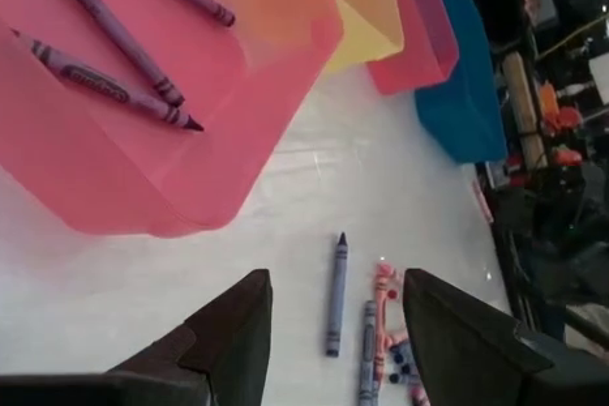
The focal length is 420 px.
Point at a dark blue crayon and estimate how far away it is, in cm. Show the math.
Location: (335, 295)
Edge pixels: (331, 357), (342, 233)
Apparent size = √((342 - 331)² + (357 - 233)²) = 124 px
True size ≈ 9.2 cm
Depth = focal length · true size / apparent size = 420 · 9.2 / 124 = 31.2 cm
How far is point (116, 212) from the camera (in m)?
0.139
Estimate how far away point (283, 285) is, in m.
0.268
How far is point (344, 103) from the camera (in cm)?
39.5
